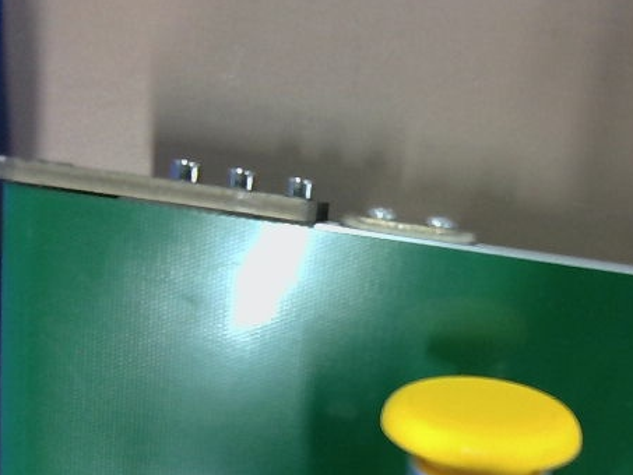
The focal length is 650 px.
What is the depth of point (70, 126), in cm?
21.8
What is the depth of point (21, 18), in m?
0.212
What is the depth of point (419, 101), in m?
0.215
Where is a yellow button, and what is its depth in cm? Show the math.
Location: (478, 432)
Endpoints: (382, 423), (580, 441)
Span in pixels = √((580 − 382)² + (441 − 423)²) = 199 px
Real span ≈ 4.1 cm
Distance = focal length × real span / span in pixels = 650 × 4.1 / 199 = 13.4 cm
